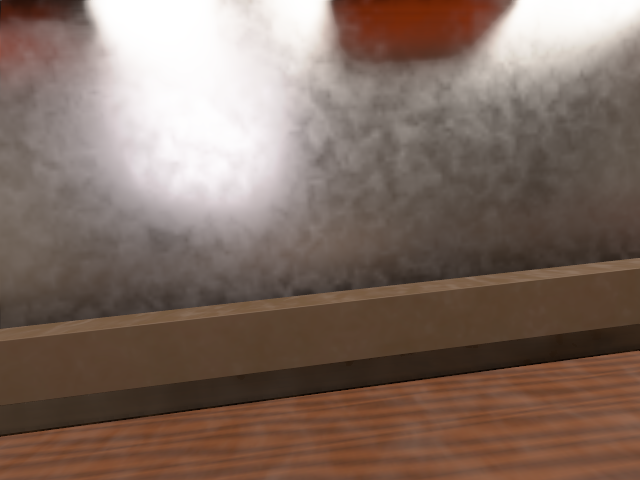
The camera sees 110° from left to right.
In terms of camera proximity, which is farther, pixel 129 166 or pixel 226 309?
pixel 129 166

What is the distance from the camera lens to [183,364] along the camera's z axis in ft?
1.505

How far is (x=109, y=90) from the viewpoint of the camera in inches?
25.87

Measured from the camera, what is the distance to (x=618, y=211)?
0.768m

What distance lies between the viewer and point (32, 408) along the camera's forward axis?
155.6 cm

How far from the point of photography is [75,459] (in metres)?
0.314

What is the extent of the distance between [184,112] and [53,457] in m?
0.774

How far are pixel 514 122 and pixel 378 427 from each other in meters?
0.944

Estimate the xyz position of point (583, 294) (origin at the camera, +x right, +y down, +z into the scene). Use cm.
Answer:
(58.8, 12.2, 50.3)

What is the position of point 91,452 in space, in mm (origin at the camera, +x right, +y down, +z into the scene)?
(-327, 304, 322)

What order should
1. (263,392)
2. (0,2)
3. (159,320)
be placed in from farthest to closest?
1. (263,392)
2. (0,2)
3. (159,320)

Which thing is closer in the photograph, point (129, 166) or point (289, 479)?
point (289, 479)

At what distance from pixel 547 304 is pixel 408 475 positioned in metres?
0.488

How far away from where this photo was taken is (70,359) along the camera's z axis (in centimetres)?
44.5

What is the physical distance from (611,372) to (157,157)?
1.122 m

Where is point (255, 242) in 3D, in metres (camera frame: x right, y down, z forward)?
(-0.201, 0.008, 0.702)

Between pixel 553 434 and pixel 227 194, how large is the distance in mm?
805

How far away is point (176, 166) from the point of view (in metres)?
0.678

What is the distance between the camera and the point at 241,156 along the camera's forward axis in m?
0.687

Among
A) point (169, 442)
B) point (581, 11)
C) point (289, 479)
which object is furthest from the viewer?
point (581, 11)

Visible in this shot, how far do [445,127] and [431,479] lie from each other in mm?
830

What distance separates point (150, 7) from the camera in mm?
653

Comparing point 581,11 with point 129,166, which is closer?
point 129,166
